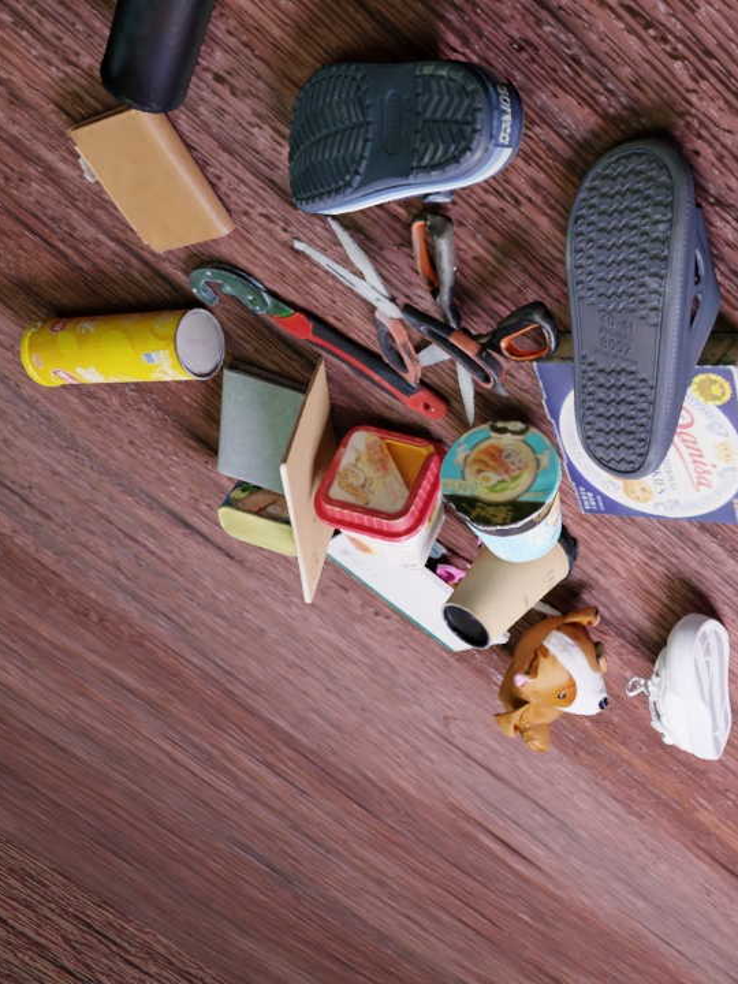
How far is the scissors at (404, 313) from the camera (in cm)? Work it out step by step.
Edge pixels: (327, 221), (502, 371)
Actual span parallel to the image plane ≈ 19.5 cm
Span in pixels = √((502 − 327)² + (371 − 221)²) = 230 px
Focal length ≈ 1250 px
Depth = focal length × actual span ÷ span in pixels = 1250 × 19.5 ÷ 230 = 106.0 cm
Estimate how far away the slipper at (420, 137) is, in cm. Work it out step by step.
Edge pixels: (288, 140), (523, 133)
Actual span parallel to the image plane ≈ 17.4 cm
Span in pixels = √((523 − 288)² + (140 − 133)²) = 235 px
Depth = focal length × actual span ÷ span in pixels = 1250 × 17.4 ÷ 235 = 92.6 cm
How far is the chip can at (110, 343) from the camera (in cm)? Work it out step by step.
Edge pixels: (20, 352), (225, 343)
Actual span parallel to the image plane ≈ 20.6 cm
Span in pixels = √((225 − 20)² + (352 − 343)²) = 205 px
Depth = focal length × actual span ÷ span in pixels = 1250 × 20.6 ÷ 205 = 125.6 cm
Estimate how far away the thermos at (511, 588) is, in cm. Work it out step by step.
Edge pixels: (451, 631), (564, 526)
Actual span parallel to the image plane ≈ 15.4 cm
Span in pixels = √((564 − 451)² + (631 − 526)²) = 154 px
Depth = focal length × actual span ÷ span in pixels = 1250 × 15.4 ÷ 154 = 125.0 cm
